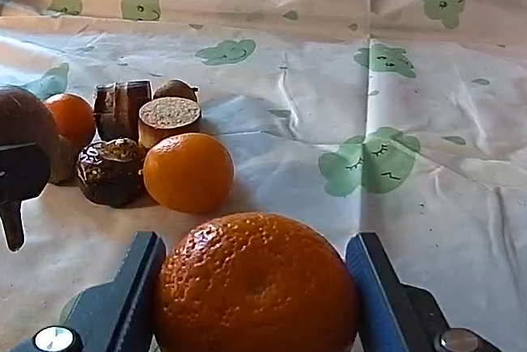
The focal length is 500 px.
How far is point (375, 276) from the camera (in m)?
0.09
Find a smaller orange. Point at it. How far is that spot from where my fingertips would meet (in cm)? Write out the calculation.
Where the fingertips would meet: at (256, 252), depth ≈ 12.9 cm
Smaller orange: at (186, 169), depth ≈ 20.6 cm
Ahead = object depth − fingertip depth = 20.6 − 12.9 = 7.7 cm
Right of the fingertips ≈ -2.8 cm
Down from the fingertips ≈ -1.4 cm
Straight-line distance = √(ahead² + right² + down²) = √(7.7² + (-2.8)² + (-1.4)²) = 8.3 cm
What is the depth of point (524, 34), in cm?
39.1
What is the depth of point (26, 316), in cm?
16.0
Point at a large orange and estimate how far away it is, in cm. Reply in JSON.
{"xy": [253, 300], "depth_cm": 9.2}
